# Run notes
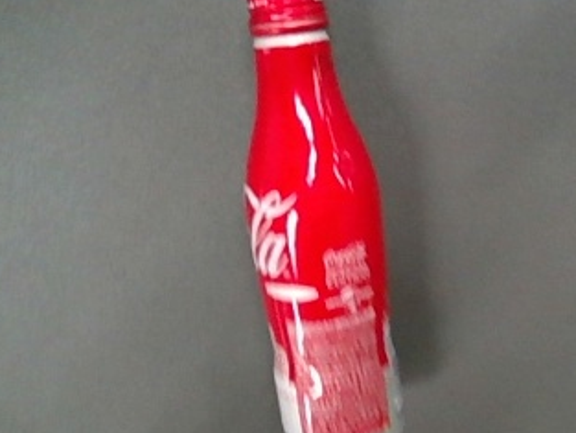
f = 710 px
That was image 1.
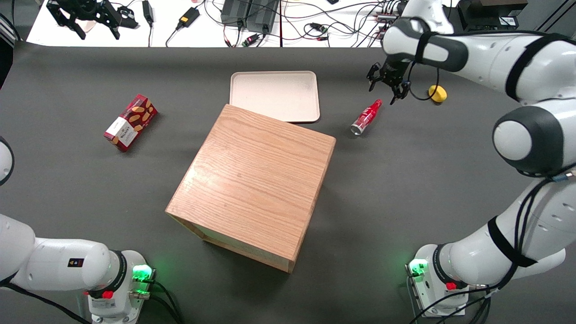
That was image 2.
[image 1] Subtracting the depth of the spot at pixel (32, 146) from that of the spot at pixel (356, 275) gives -5.4 cm.
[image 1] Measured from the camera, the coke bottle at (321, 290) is 25.1 cm away.
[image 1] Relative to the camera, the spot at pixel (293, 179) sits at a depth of 24.6 cm.
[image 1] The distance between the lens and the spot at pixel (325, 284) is 25.1 cm.
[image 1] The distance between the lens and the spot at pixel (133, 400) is 33.6 cm.
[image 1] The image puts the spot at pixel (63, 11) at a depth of 29.4 cm.
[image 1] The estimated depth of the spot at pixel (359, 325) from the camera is 26.0 cm.
